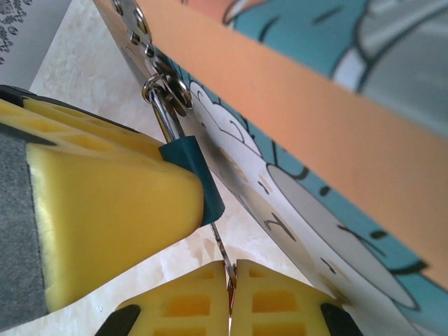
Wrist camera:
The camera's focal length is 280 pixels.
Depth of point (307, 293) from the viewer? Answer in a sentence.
Point (307, 293) sits 6.8 centimetres from the camera.
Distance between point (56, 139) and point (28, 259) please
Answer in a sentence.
Between point (56, 139) and point (28, 259), the distance is 2.5 centimetres.
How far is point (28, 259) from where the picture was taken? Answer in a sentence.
In this image, the depth of point (28, 259) is roughly 5.4 centimetres.
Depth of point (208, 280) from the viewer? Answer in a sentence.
From the lens, point (208, 280) is about 7.5 centimetres away.
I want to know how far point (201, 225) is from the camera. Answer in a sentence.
From the lens, point (201, 225) is about 7.7 centimetres away.
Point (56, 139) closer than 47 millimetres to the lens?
Nope
